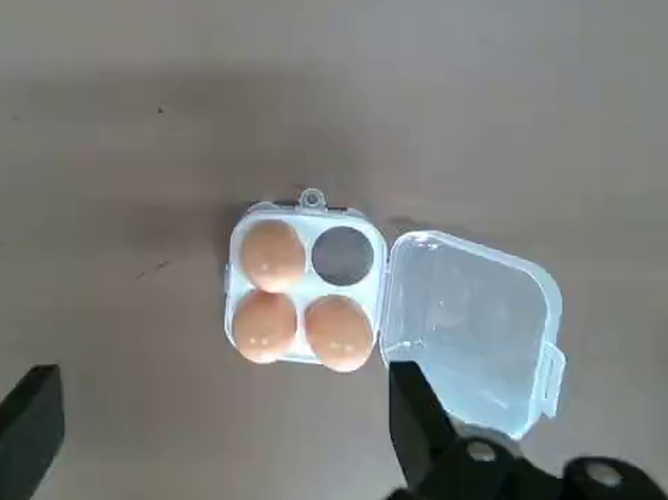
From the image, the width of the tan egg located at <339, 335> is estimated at 4.0 cm.
